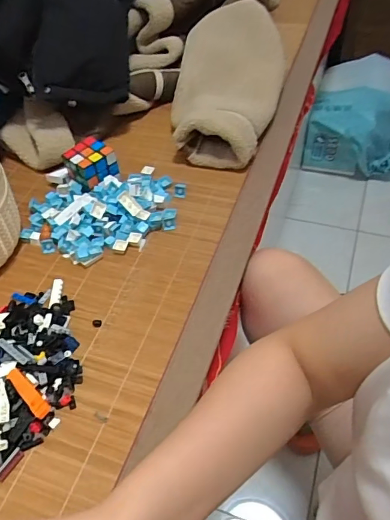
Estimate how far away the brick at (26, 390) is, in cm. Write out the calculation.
Edges: (11, 370), (46, 416)
True size ≈ 6.2 cm
Apparent size = sqrt((46 - 11)^2 + (416 - 370)^2) = 58 px
Focal length ≈ 440 px
Depth = focal length * true size / apparent size = 440 * 6.2 / 58 = 47.0 cm
